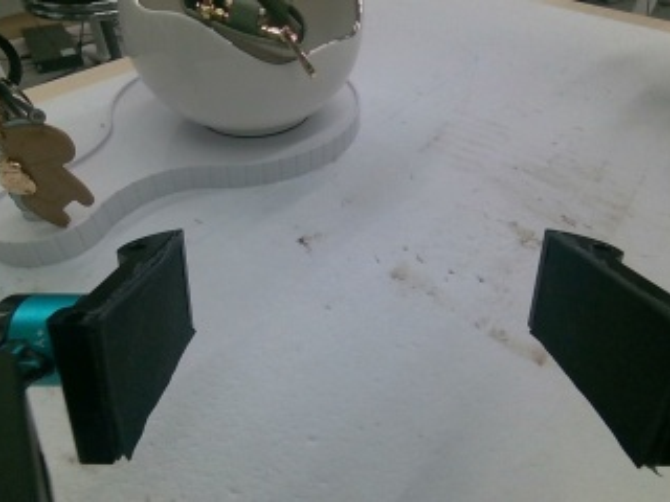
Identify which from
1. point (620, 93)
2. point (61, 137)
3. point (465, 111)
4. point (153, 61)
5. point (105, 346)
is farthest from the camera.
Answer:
point (620, 93)

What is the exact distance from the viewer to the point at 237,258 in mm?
220

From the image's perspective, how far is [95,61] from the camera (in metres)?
1.772

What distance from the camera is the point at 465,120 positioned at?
0.329 meters

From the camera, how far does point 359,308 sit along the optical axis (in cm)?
20.2

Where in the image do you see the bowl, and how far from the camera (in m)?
(237, 72), 0.220 m

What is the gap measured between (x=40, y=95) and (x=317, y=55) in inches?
10.92

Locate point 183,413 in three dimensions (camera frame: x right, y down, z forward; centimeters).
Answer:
(-5.6, 5.9, 16.4)

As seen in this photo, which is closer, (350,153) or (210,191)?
(210,191)

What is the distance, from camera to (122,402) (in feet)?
0.236

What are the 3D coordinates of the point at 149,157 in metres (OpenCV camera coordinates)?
(-0.106, -0.053, 0.256)

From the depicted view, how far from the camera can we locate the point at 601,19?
50.2 centimetres

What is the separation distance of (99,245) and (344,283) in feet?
0.407

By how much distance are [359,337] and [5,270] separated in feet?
0.556

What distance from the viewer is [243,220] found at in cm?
24.1

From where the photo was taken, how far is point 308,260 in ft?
0.728

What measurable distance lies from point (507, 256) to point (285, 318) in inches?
4.56

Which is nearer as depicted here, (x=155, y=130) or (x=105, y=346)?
(x=105, y=346)
